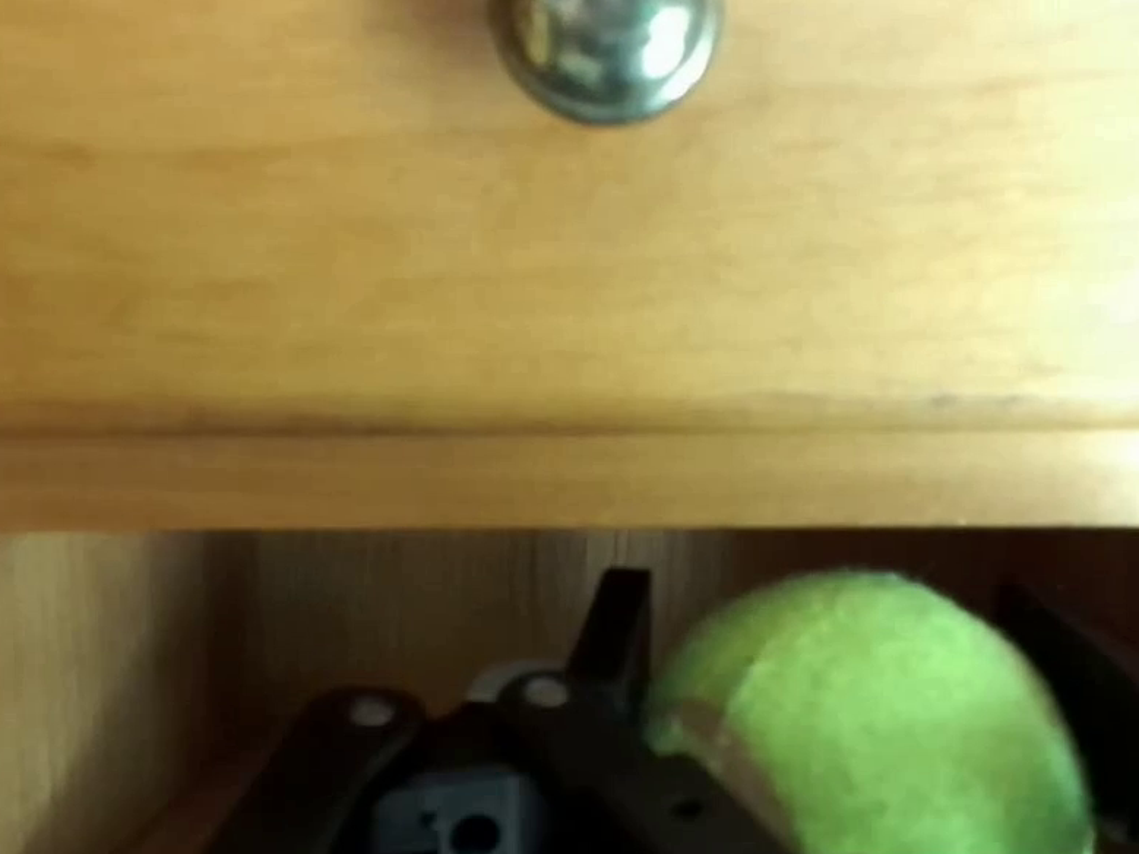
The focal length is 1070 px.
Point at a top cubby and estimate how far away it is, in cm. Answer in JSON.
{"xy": [6, 709], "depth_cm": 16.8}
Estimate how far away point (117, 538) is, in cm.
20.4
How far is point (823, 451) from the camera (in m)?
0.132
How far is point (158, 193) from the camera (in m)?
0.114
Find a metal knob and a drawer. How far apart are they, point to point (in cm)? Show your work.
Metal knob: pixel (606, 44), depth ≈ 9.6 cm
Drawer: pixel (613, 282), depth ≈ 11.5 cm
Difference across the image ≈ 1.7 cm
Depth difference = 11.5 - 9.6 = 1.9 cm
Total distance = sqrt(difference across the image^2 + depth difference^2) = sqrt(1.7^2 + 1.9^2) = 2.5 cm
